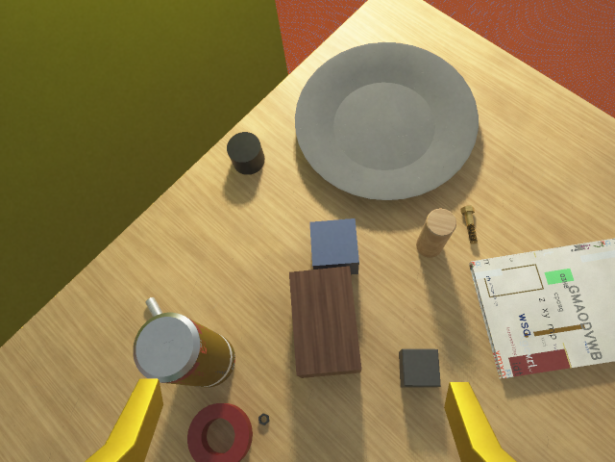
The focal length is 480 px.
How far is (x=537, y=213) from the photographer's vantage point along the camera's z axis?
0.522 metres

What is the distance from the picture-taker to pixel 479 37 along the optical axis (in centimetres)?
60.3

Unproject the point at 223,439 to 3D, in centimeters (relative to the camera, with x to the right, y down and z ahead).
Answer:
(-8.2, 20.2, 47.1)

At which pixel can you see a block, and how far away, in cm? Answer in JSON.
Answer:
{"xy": [324, 322], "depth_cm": 44.9}

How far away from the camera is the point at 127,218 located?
101.3 cm

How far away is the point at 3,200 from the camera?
73.9 centimetres

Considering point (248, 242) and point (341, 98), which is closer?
point (248, 242)

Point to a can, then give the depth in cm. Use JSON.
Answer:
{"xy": [183, 352], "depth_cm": 36.8}

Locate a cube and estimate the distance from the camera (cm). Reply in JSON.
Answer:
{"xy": [419, 368], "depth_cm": 44.7}

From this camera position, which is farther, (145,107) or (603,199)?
(145,107)

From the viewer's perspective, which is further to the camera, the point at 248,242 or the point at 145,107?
the point at 145,107

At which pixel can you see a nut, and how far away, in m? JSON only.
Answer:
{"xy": [259, 419], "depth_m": 0.470}

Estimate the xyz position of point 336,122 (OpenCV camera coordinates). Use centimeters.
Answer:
(3.5, -12.8, 57.3)

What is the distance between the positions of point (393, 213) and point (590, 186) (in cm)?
21.5

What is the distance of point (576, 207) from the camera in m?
0.521

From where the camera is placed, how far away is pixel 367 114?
57.4 centimetres

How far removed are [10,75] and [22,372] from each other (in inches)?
14.68

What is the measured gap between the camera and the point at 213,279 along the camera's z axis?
1.723 feet

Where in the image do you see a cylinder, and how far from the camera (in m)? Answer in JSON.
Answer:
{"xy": [435, 232], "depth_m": 0.449}

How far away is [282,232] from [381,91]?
0.210 m

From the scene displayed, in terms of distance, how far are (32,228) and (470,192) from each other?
709 millimetres

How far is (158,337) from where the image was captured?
0.373m

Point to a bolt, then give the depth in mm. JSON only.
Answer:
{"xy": [470, 222], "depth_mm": 514}
